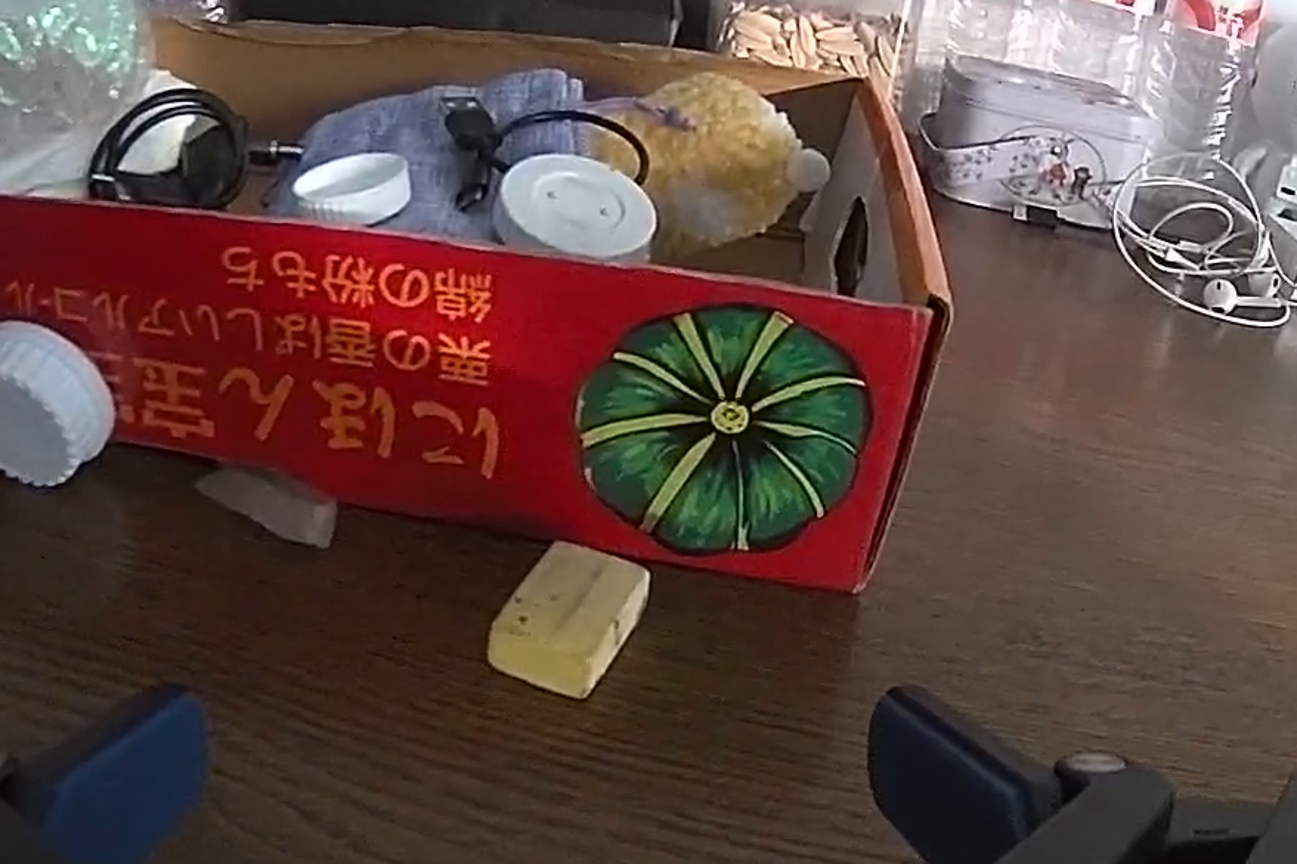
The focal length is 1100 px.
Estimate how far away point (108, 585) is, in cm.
22.4
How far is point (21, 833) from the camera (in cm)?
7.5
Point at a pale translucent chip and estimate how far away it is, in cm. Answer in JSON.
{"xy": [284, 507], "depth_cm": 24.0}
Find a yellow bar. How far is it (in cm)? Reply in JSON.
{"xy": [567, 615], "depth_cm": 21.0}
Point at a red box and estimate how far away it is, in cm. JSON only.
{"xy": [395, 378], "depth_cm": 23.2}
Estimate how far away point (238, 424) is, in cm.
24.8
